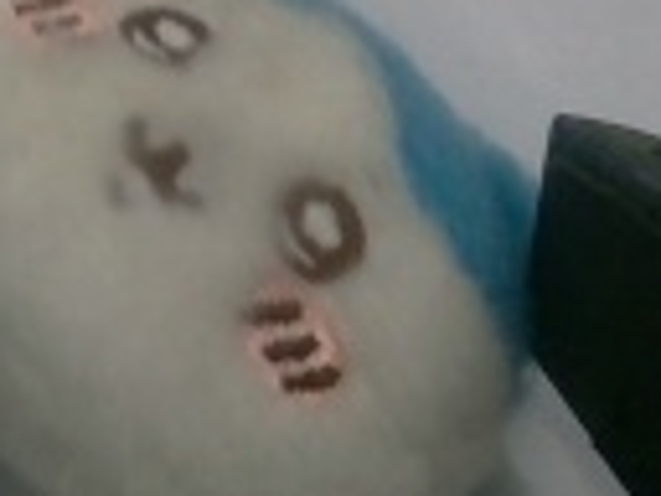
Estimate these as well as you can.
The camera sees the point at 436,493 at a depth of 84 millimetres.
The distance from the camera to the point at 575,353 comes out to 96 millimetres.
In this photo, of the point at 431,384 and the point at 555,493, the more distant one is the point at 555,493.
